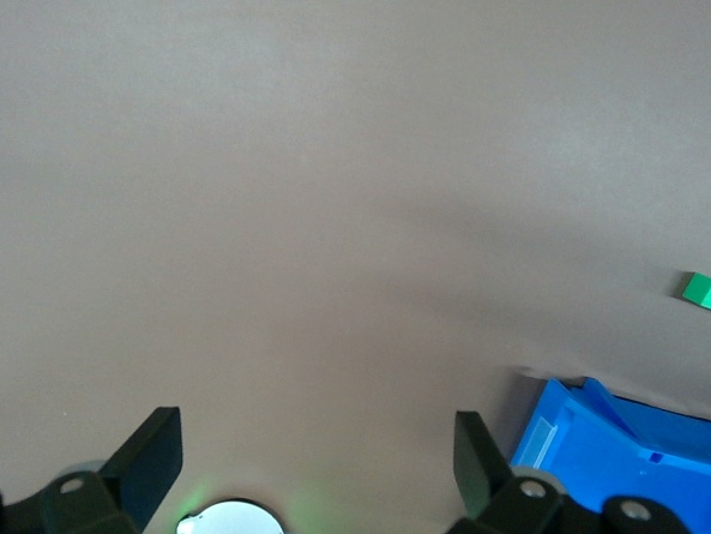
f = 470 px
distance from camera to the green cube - 56 centimetres
